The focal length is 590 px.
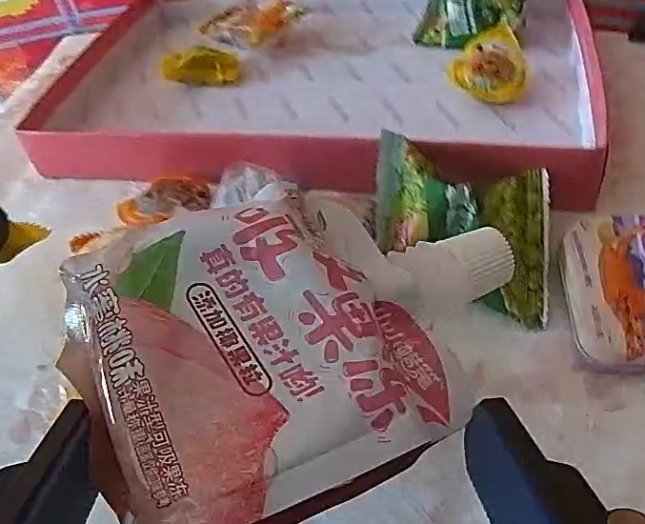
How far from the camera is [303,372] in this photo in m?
0.104

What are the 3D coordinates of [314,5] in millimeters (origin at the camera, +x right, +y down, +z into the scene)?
(-4, -165, 352)

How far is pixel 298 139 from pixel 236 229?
11.3 centimetres

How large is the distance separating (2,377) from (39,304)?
0.124ft

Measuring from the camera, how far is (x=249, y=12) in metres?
0.327

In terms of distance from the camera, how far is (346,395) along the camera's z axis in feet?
0.334

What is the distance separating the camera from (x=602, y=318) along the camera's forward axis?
16.9 cm

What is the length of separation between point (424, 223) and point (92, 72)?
0.242 metres

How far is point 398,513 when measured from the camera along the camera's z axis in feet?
0.514

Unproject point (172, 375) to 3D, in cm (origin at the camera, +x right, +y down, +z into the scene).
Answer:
(-2.7, 2.1, 10.4)

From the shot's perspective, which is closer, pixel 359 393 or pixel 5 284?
pixel 359 393

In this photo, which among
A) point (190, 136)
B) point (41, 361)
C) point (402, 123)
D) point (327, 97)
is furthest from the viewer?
point (327, 97)

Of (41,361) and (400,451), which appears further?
(41,361)

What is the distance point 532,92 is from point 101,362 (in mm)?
243

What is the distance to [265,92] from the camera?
0.302 meters

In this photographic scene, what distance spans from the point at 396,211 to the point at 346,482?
11.8 centimetres

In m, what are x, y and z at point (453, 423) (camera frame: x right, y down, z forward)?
(0.026, 0.032, 0.111)

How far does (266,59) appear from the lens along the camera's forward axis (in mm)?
326

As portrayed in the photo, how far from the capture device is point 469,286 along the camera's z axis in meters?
0.139

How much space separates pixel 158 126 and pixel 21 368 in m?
0.151

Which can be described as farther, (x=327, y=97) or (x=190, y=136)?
(x=327, y=97)

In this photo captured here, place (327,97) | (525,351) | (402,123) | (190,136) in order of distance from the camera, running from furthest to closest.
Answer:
(327,97)
(402,123)
(190,136)
(525,351)

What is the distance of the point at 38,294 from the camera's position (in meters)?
0.235
